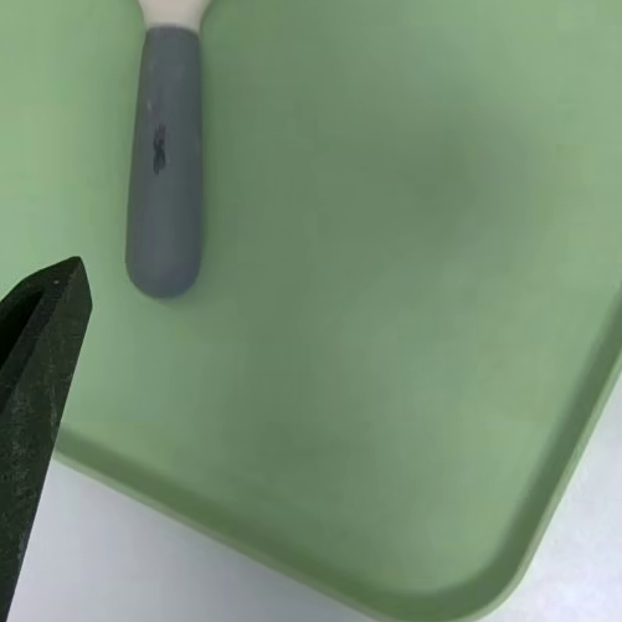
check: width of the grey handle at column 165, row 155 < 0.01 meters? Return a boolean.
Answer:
false
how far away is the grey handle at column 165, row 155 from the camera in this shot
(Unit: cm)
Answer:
24.7 centimeters
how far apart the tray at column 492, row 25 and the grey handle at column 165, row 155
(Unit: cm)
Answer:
11.4 centimeters
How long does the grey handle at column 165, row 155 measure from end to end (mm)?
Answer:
86 millimeters
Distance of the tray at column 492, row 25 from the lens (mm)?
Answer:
262 millimeters
